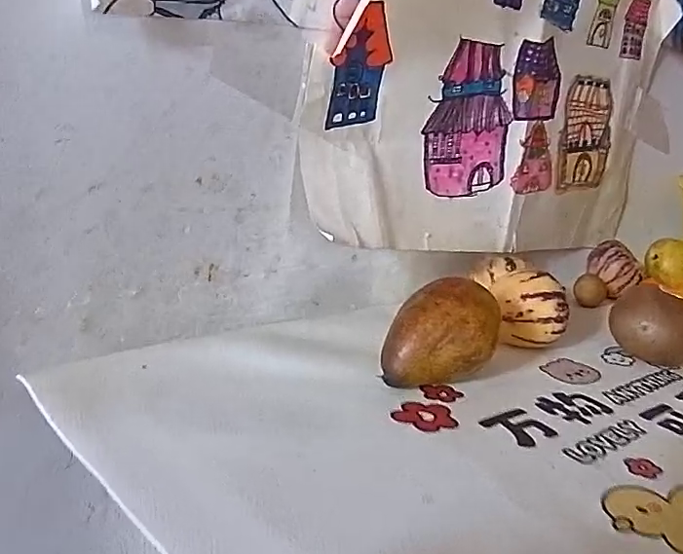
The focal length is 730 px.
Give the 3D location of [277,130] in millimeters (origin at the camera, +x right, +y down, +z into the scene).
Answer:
(-37, -84, 403)

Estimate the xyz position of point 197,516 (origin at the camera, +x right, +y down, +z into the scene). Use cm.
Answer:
(-5.2, 8.3, 24.2)

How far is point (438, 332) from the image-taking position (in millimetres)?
349

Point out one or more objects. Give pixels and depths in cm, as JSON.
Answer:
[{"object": "brown oval fruit", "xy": [440, 344], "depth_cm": 34.8}, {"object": "round brown fruit", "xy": [655, 327], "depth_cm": 42.8}, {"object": "white printed cloth", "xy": [406, 522], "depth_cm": 24.9}, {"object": "striped cream melon", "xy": [531, 308], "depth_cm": 41.9}, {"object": "yellow-green fruit", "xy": [674, 266], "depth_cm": 60.1}]

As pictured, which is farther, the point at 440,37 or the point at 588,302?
the point at 588,302

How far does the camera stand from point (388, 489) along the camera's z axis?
27.0 centimetres

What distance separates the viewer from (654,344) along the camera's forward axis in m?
0.429

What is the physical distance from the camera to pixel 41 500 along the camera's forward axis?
36.1 centimetres

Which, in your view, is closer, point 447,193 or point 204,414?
point 204,414

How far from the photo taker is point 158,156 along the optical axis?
0.363m

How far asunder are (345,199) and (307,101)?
2.46 inches

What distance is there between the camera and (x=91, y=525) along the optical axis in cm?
38.4

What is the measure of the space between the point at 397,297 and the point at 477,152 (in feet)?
0.385

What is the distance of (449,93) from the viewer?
1.530 feet

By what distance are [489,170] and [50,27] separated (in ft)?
1.034

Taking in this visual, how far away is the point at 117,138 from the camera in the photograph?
0.346 metres

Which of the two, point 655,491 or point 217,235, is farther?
point 217,235

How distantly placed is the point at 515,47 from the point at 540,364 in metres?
0.231
